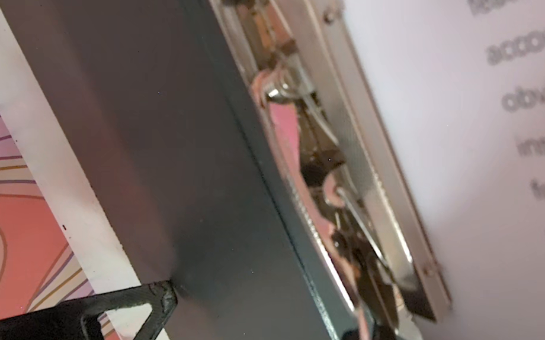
Of the metal clip at (327, 89) and point (177, 66), which one is farther from the camera?
Answer:
Point (177, 66)
Measure the metal clip at (327, 89) to point (177, 66), straight line. Report lengths in cm.
Answer:
6.2 cm
I want to know how far point (260, 204) is from point (155, 304). Report lengths in cm.
Answer:
16.5 cm
